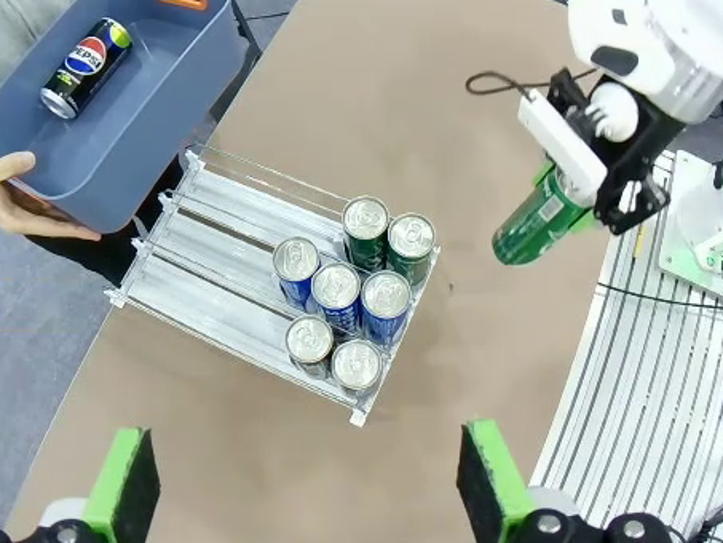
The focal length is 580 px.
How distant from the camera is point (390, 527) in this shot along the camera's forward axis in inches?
25.51

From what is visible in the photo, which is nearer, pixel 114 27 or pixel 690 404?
pixel 114 27

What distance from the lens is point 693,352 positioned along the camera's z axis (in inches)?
33.06

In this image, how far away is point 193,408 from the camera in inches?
27.44

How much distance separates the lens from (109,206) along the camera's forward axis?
518 millimetres

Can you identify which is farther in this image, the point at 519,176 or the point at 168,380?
the point at 519,176

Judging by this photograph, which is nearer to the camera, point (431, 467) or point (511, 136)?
point (431, 467)

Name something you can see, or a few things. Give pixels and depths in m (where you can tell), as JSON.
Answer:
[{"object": "blue tub", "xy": [139, 109]}, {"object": "dark can", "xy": [86, 64], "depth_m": 0.555}]

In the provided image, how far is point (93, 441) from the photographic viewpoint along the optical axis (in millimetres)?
681

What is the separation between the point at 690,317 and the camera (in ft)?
2.81

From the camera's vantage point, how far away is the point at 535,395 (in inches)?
27.43

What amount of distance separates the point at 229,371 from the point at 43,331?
1260mm

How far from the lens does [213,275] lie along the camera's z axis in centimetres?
74.9

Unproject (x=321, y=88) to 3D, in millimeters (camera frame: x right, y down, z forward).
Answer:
(-58, -280, 850)

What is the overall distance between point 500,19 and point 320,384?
662 millimetres

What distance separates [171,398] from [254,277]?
0.19m

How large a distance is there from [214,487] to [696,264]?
833 mm

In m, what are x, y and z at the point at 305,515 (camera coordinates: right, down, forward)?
(-0.063, 0.296, 0.653)
